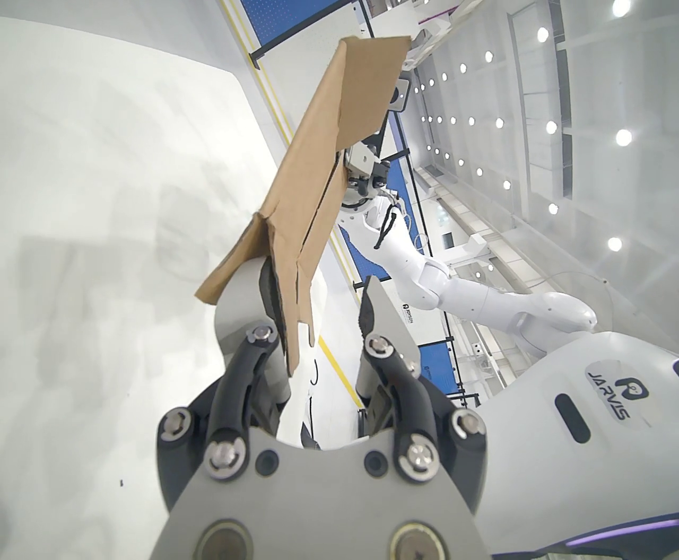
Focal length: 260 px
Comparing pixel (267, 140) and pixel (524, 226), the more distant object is pixel (524, 226).
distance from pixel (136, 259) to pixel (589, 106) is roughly 480cm
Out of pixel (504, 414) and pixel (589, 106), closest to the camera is pixel (504, 414).
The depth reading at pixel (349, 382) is 246cm.
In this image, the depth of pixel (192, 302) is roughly 29cm.
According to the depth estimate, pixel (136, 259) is 24cm from the camera.
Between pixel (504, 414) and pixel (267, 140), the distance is 256cm.
